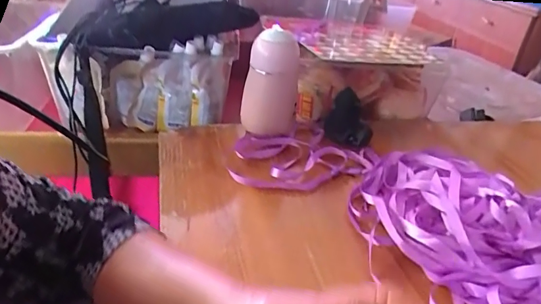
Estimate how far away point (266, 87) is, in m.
0.553
